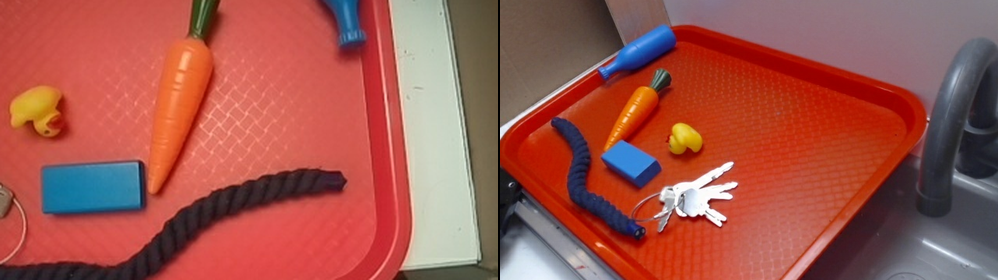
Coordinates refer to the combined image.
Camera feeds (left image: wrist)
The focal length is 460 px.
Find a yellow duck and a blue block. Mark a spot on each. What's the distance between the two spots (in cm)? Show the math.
Yellow duck: at (36, 112), depth ≈ 26.8 cm
Blue block: at (93, 184), depth ≈ 27.5 cm
Difference in the image plane ≈ 5.4 cm
Depth difference = 27.5 − 26.8 = 0.7 cm
Straight-line distance = √(difference in the image plane² + depth difference²) = √(5.4² + 0.7²) = 5.4 cm
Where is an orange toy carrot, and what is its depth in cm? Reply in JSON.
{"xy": [179, 93], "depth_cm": 27.2}
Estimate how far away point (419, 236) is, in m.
0.282
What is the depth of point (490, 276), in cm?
27.4
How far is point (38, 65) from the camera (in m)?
0.296
